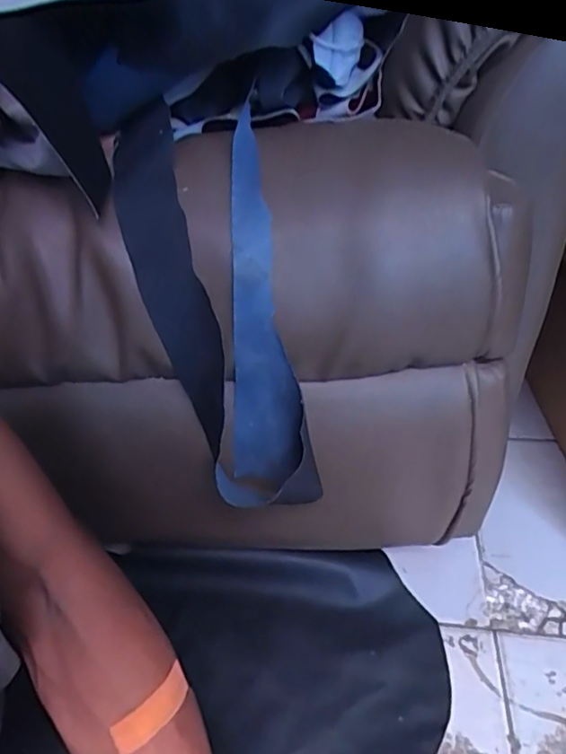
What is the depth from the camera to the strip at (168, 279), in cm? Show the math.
Opposite edges: (136, 116), (216, 459)
Real size across the line of sight ≈ 27.5 cm
Size in pixels = √((216 - 136)² + (459 - 116)²) = 352 px
Focal length ≈ 600 px
Depth = focal length × real size / size in pixels = 600 × 27.5 / 352 = 46.9 cm
